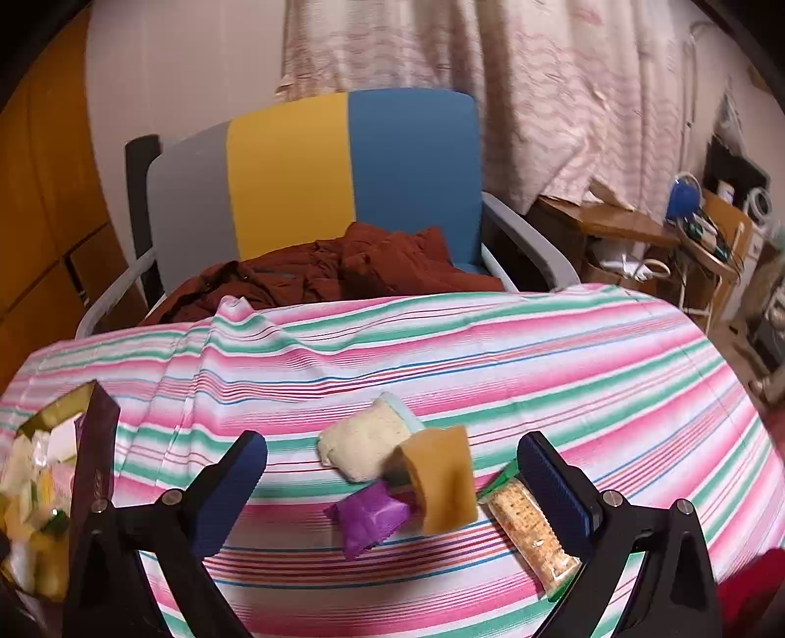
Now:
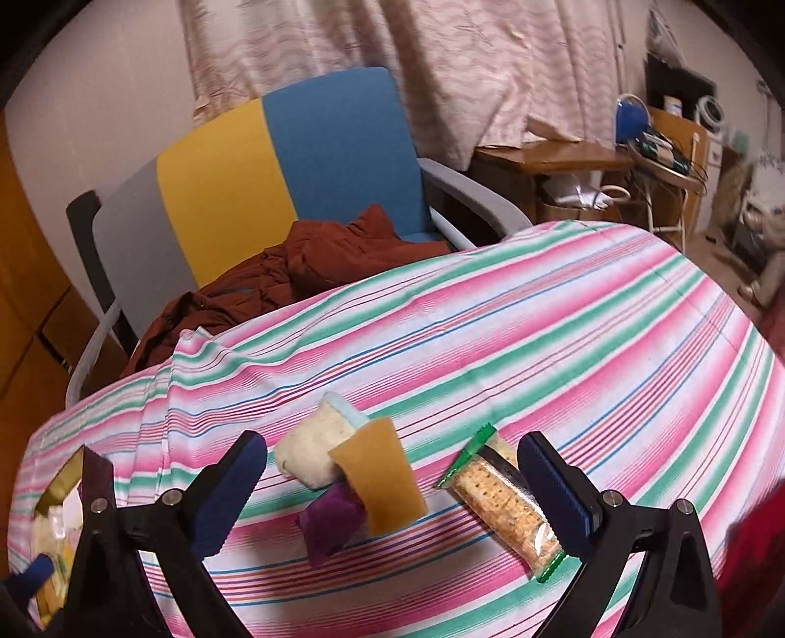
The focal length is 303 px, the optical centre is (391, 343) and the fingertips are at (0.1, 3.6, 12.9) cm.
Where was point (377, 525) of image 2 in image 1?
[434, 525]
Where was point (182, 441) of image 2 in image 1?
[210, 405]
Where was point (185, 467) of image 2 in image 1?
[209, 432]
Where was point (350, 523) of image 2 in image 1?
[395, 520]
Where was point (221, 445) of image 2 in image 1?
[254, 419]
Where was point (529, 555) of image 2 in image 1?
[546, 575]
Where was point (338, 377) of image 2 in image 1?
[390, 381]
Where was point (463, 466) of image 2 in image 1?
[501, 486]
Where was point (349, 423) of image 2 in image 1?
[406, 426]
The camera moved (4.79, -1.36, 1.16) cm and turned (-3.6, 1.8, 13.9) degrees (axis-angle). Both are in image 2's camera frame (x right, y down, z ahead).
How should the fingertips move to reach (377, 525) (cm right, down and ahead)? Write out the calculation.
Same point in image 1: (434, 525)
Lens distortion: too large to triangulate
Depth: about 14.0 cm
Right of the camera: about -0.7 cm
Down from the camera: about 9.7 cm
Offset = (right, down, depth) - fingertips = (-0.7, 9.7, 14.0) - (0.1, 3.6, 12.9) = (-0.8, 6.1, 1.1) cm
Between the fingers? no
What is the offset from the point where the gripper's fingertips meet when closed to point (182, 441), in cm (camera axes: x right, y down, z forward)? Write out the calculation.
Same point in image 1: (210, 405)
Lens distortion: too large to triangulate
Depth: about 25.2 cm
Right of the camera: about -22.2 cm
Down from the camera: about 10.4 cm
Offset = (right, down, depth) - fingertips = (-22.2, 10.4, 25.2) - (0.1, 3.6, 12.9) = (-22.3, 6.8, 12.3) cm
Between the fingers? no
